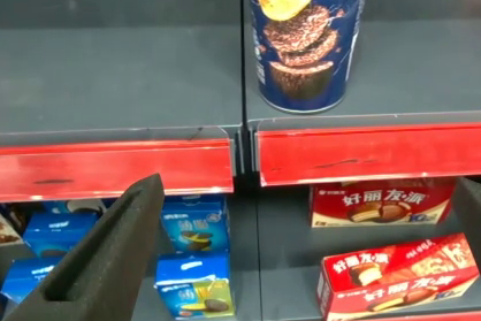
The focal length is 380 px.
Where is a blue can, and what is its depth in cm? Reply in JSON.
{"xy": [304, 22], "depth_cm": 21.4}
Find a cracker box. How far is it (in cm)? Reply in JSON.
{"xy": [381, 280], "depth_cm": 50.5}
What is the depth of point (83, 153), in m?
0.257
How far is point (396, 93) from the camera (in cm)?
27.8
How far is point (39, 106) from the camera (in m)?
0.276
